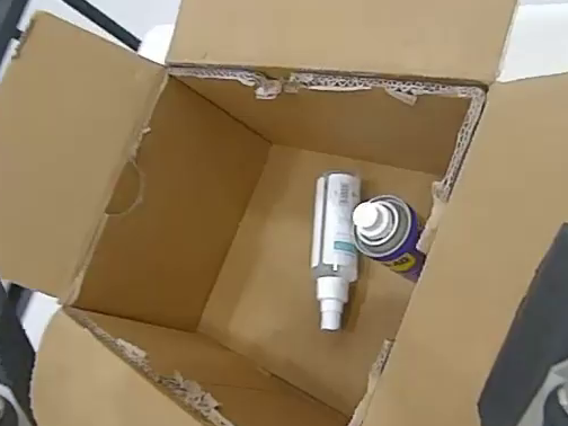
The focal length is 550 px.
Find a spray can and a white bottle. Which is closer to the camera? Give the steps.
Spray can: at (392, 234), depth ~ 39.5 cm
White bottle: at (330, 243), depth ~ 45.7 cm
Depths: 39.5 < 45.7
Answer: spray can
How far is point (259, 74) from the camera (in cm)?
40.5
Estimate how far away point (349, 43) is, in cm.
34.3
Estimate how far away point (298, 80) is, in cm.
37.9
